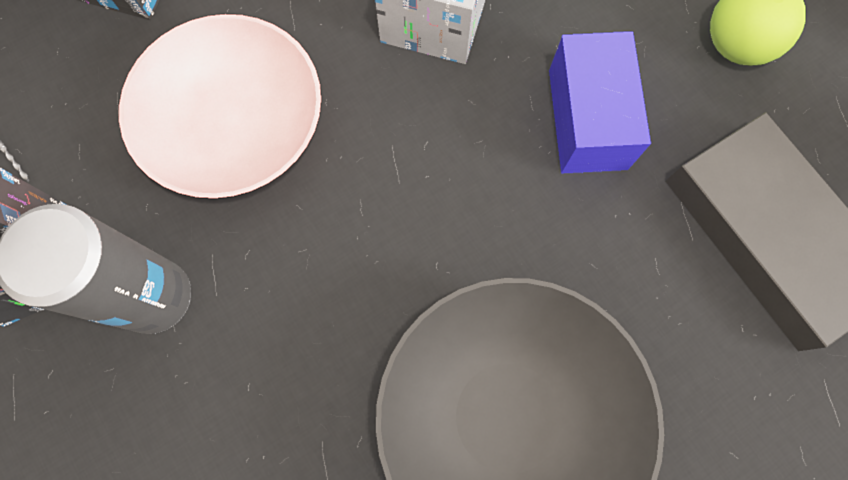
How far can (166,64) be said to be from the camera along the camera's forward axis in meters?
0.466

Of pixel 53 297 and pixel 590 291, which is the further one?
pixel 590 291

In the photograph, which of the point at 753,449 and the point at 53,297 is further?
the point at 753,449

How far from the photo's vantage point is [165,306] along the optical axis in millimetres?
399

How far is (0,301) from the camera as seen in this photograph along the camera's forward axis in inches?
15.54

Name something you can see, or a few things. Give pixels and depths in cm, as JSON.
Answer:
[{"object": "can", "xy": [90, 271], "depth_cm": 30.9}]

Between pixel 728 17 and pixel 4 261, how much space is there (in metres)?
0.482

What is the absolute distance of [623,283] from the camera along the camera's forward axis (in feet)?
1.448

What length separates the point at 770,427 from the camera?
41.6 centimetres

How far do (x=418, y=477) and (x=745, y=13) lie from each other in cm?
38.8

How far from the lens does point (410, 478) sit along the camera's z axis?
1.236 feet

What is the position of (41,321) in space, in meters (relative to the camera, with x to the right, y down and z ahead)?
(-0.267, 0.057, 0.434)

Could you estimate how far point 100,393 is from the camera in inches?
16.61

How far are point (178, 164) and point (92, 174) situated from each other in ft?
0.225

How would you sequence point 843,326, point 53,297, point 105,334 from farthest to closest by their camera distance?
point 105,334 > point 843,326 > point 53,297

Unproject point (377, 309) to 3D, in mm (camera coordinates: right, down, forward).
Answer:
(-33, 49, 437)

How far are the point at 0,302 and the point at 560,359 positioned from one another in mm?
365

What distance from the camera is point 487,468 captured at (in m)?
0.406
